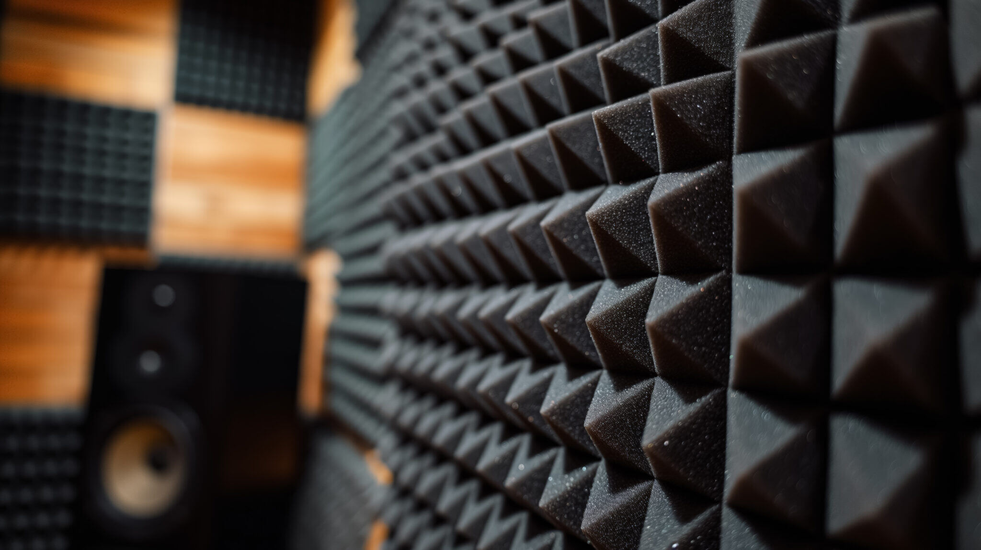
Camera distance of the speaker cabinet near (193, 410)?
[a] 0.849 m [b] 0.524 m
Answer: a
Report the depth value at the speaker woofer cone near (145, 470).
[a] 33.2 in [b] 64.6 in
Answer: a
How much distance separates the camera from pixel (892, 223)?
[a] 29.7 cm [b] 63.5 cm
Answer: a
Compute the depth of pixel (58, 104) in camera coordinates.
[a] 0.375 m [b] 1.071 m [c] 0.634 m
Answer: b
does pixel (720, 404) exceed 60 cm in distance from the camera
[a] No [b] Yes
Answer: a
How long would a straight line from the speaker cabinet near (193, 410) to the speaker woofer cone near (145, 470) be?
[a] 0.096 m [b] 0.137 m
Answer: a
